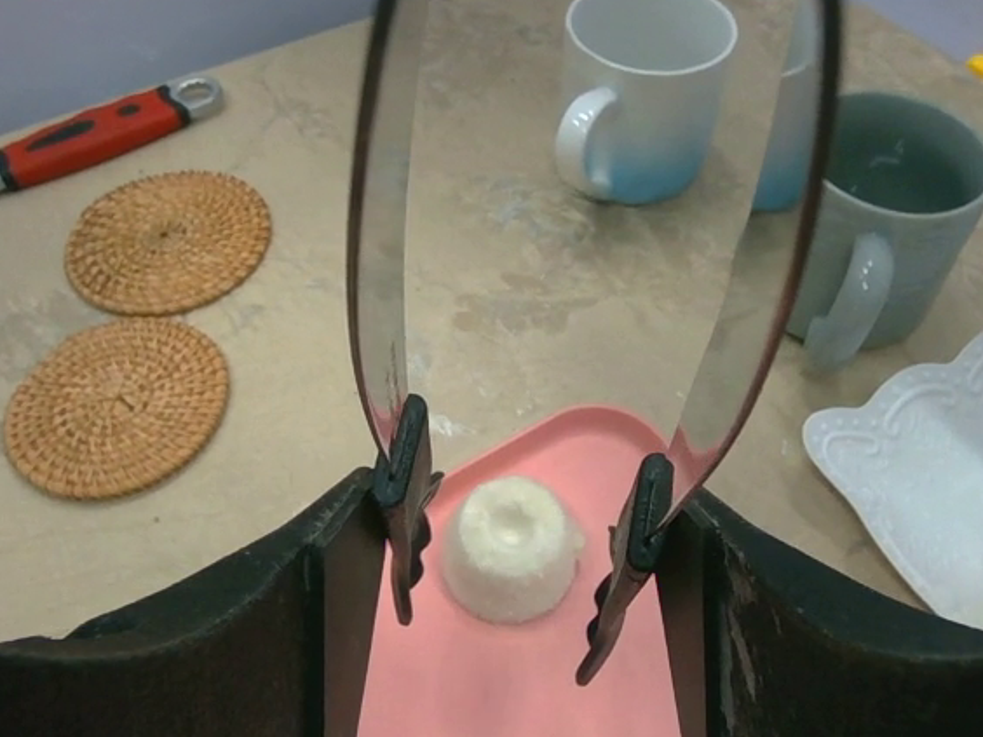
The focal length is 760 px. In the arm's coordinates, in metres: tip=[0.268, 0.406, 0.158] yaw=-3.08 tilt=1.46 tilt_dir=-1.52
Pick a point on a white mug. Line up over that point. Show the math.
White mug: pixel (649, 27)
Going straight down, the gripper lands at: (516, 673)
Gap right in the picture ≈ 0.073 m
Gap up in the picture ≈ 0.333 m
Picture right, in the arm's axes = (cos(yaw), sin(yaw)) = (cos(-3.08), sin(-3.08)) = (-0.998, -0.062)
Picture up, in the arm's axes = (-sin(yaw), cos(yaw)) = (0.062, -0.998)
Move = gap right · picture right + gap up · picture up = 0.073 · (-0.998, -0.062) + 0.333 · (0.062, -0.998) = (-0.052, -0.337) m
Goal = tip + move = (0.268, 0.406) + (-0.052, -0.337) = (0.216, 0.069) m
Length of the move = √((-0.052)² + (-0.337)²) = 0.341 m
Lined up to begin with (within 0.02 m)? 0.341 ≥ 0.02, so no
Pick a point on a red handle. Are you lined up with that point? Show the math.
Red handle: pixel (140, 117)
Going straight down, the gripper lands at: (516, 673)
Gap right in the picture ≈ -0.225 m
Gap up in the picture ≈ 0.318 m
Picture right, in the arm's axes = (cos(yaw), sin(yaw)) = (cos(-3.08), sin(-3.08)) = (-0.998, -0.062)
Picture up, in the arm's axes = (-sin(yaw), cos(yaw)) = (0.062, -0.998)
Move = gap right · picture right + gap up · picture up = -0.225 · (-0.998, -0.062) + 0.318 · (0.062, -0.998) = (0.244, -0.303) m
Goal = tip + move = (0.268, 0.406) + (0.244, -0.303) = (0.512, 0.103) m
Length of the move = √(0.244² + (-0.303)²) = 0.389 m
Lined up (within 0.02 m)? 0.389 ≥ 0.02, so no
